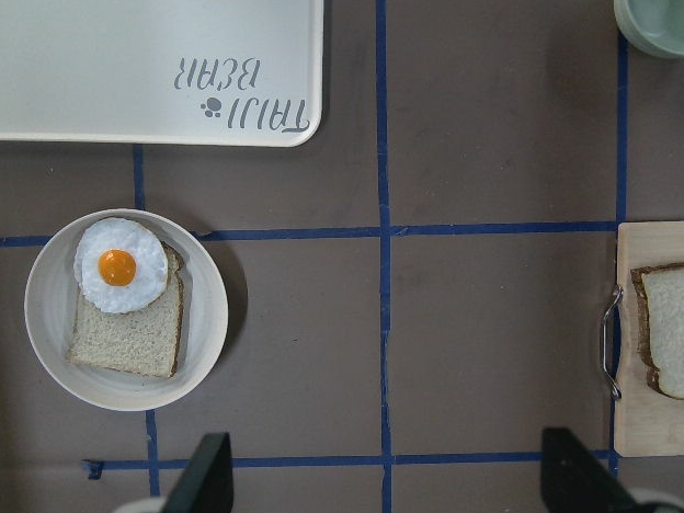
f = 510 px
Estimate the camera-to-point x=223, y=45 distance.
49.6 centimeters
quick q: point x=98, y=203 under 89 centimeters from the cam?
Yes
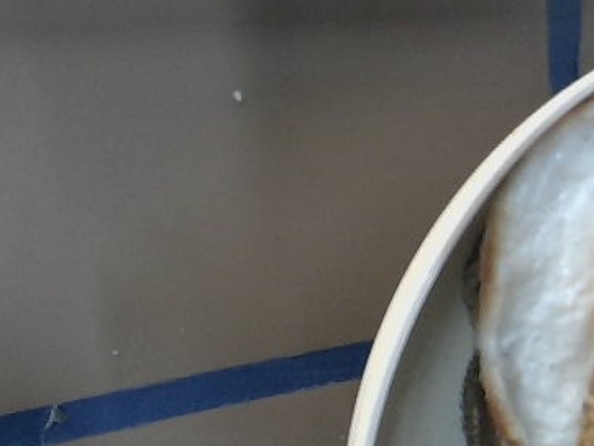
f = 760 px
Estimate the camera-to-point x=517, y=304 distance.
17.0 centimeters
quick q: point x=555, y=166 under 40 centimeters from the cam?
Yes
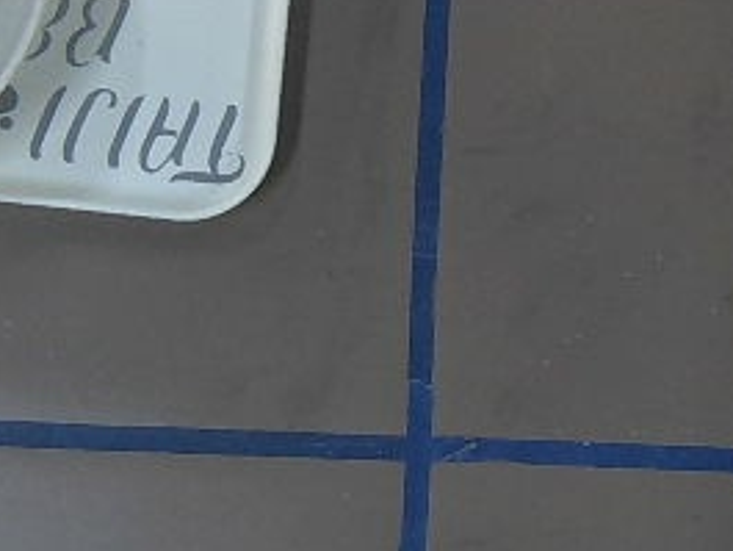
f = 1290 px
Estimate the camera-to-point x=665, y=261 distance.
50.9 centimeters
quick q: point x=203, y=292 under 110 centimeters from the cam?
Yes
